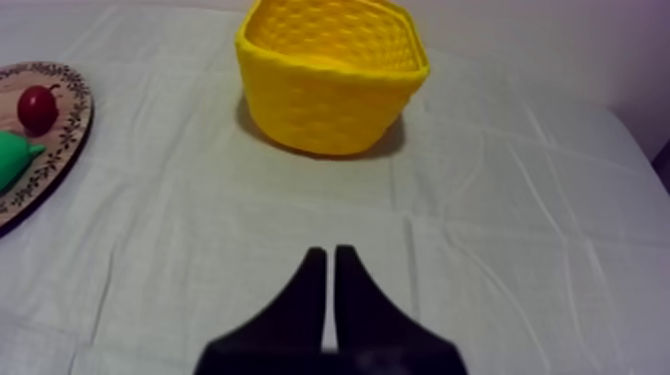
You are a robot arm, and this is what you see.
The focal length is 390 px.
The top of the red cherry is 1.8 inches above the tabletop.
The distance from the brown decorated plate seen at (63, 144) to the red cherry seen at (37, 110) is 2.1 inches.
